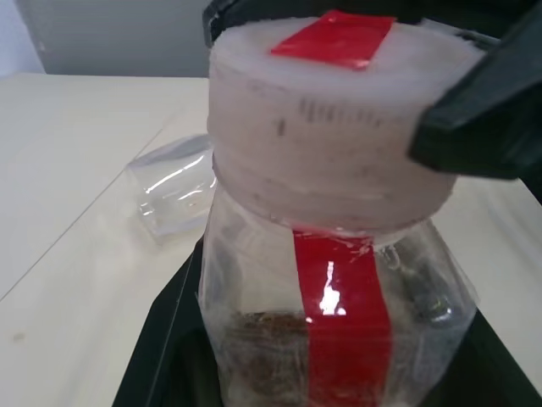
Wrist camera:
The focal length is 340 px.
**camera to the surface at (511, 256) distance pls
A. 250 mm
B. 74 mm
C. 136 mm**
A. 250 mm

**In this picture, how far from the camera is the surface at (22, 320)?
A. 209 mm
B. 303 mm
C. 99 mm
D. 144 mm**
A. 209 mm

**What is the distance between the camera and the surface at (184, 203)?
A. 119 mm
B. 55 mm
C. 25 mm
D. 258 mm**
D. 258 mm

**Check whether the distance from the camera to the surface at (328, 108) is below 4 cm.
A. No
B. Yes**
A. No

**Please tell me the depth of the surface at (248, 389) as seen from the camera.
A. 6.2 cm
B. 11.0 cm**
A. 6.2 cm

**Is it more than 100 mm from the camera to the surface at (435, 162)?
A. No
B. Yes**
A. No

